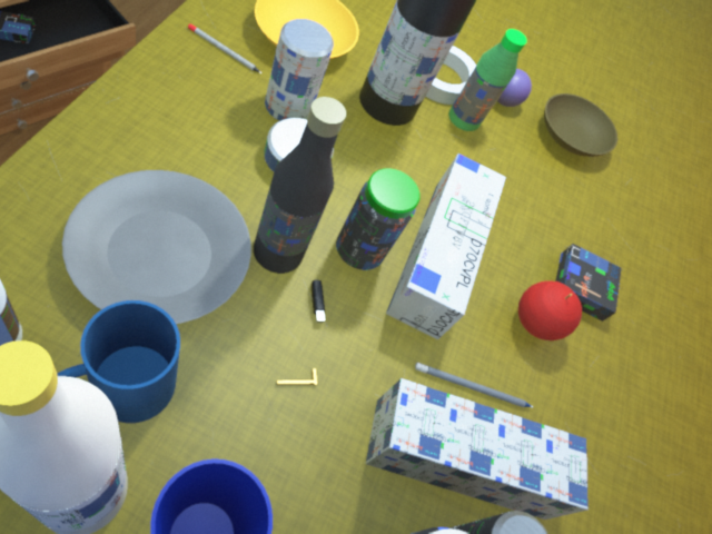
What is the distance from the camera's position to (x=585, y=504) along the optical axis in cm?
55.8

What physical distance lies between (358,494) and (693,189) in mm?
753

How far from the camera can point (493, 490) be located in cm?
56.7

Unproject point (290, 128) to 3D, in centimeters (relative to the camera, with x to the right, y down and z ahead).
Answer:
(-8.3, -17.5, 73.4)

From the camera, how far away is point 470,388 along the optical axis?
0.665 meters

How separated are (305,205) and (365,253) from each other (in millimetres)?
131

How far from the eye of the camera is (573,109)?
37.80 inches

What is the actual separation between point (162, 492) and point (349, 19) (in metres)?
0.727

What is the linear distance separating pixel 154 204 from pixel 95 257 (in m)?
0.094

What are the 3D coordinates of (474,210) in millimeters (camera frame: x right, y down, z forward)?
(141, -67, 708)

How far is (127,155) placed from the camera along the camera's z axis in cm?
68.3

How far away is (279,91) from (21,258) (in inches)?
14.26

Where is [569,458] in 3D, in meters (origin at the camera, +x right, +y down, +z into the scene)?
(0.205, 0.185, 0.576)

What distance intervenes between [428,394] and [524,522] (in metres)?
0.141

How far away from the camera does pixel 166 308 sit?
0.591 metres

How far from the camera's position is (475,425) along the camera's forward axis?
0.564 meters

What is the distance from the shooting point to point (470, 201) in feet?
2.340

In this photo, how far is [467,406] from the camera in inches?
22.49
